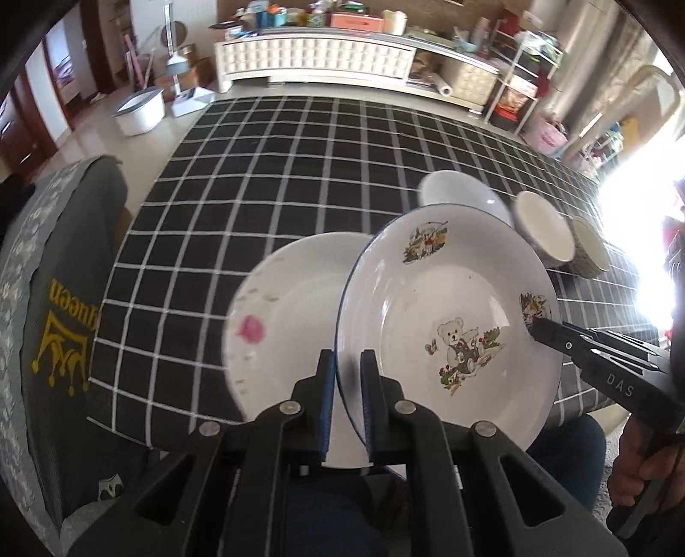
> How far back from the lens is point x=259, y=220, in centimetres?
26.9 cm from the camera.
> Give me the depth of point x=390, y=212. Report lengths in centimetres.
It's about 29.5 cm away.
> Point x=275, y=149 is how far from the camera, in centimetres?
It's roughly 32.2 cm from the lens.
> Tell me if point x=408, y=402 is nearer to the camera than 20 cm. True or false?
true
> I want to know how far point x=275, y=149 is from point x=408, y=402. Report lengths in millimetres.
That's roughly 355 mm.
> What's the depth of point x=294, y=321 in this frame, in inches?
8.5 in from the camera.
